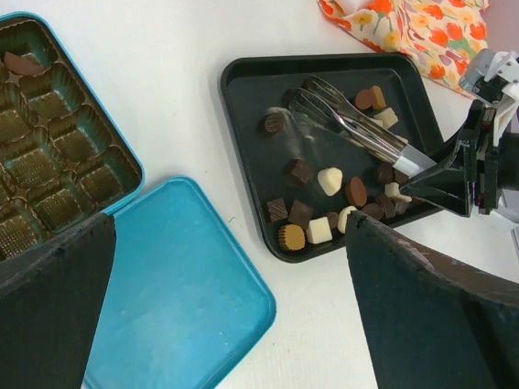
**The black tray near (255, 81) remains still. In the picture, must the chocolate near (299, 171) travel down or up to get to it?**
Up

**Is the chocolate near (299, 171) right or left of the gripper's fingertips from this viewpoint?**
Right

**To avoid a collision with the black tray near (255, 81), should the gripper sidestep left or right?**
Left

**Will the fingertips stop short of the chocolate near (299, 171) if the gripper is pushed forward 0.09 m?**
Yes

